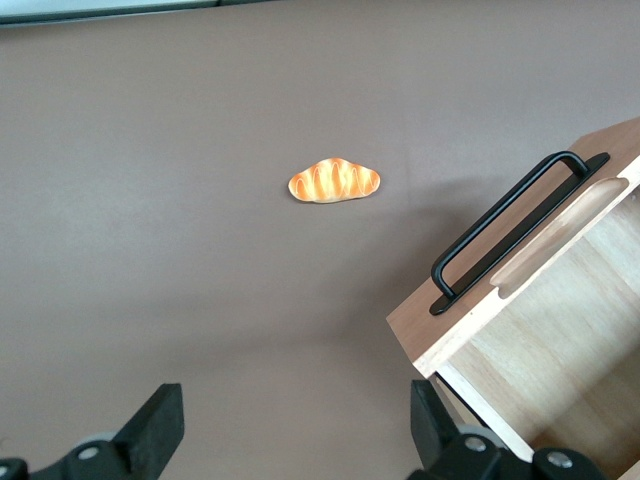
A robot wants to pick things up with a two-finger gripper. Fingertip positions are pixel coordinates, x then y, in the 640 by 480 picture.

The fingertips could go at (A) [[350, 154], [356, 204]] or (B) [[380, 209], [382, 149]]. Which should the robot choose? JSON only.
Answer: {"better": "A", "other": "slips"}

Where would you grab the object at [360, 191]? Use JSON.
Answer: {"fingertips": [[334, 152], [335, 208]]}

